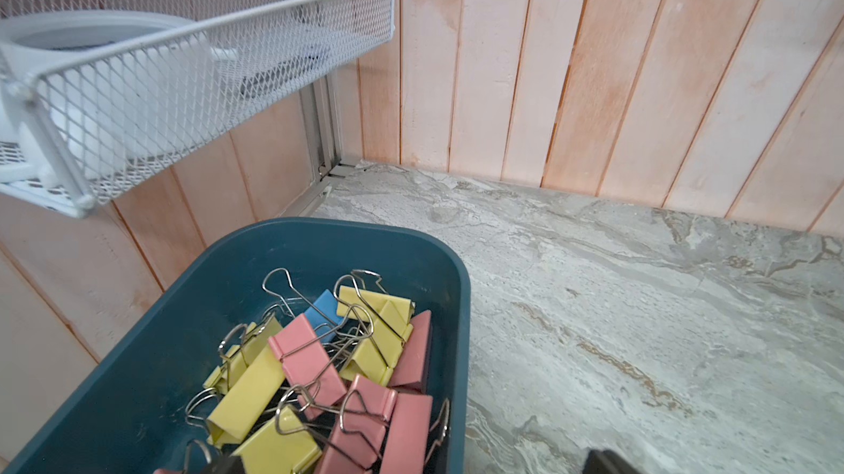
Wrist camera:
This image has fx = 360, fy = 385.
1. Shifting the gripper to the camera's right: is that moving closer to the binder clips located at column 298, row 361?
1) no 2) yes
1
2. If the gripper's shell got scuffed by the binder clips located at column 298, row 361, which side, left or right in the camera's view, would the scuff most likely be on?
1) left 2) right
1
